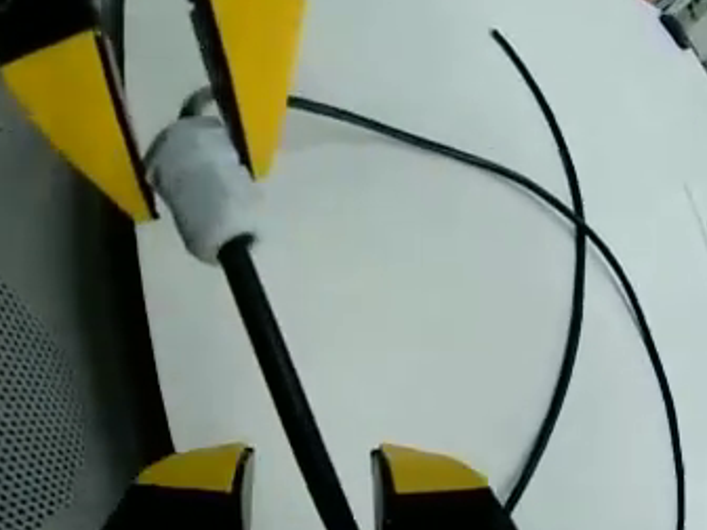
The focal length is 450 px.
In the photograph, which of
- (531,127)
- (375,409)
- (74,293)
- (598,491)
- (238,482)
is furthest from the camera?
(531,127)

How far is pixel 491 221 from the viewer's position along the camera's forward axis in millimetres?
270

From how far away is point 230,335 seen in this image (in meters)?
0.190

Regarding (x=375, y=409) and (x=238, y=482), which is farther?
(x=375, y=409)

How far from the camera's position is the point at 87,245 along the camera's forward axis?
0.590 ft

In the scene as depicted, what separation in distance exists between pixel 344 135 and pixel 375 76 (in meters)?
0.061

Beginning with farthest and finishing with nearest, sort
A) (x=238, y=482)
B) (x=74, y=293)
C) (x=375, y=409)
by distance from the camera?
(x=375, y=409)
(x=74, y=293)
(x=238, y=482)

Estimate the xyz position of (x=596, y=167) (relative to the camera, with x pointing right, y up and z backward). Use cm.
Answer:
(21.6, 8.4, -34.4)

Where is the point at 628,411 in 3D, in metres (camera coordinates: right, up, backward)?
(0.202, -0.107, -0.268)

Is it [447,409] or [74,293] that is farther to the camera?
[447,409]

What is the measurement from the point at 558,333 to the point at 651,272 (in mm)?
153

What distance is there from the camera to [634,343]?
291 mm

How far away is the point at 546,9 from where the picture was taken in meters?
0.434

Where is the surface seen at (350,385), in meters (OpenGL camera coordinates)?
(-0.001, -0.057, -0.203)

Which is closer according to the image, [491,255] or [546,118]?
[491,255]

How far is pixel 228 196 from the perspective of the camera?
0.345 feet

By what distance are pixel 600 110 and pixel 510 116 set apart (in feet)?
0.515

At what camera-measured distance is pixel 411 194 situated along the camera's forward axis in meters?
0.253

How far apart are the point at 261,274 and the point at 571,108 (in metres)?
0.330

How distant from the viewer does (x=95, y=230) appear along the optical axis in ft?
0.605

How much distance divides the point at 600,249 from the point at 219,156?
0.298 m

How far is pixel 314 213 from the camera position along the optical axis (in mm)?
226

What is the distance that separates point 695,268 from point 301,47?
0.440 m
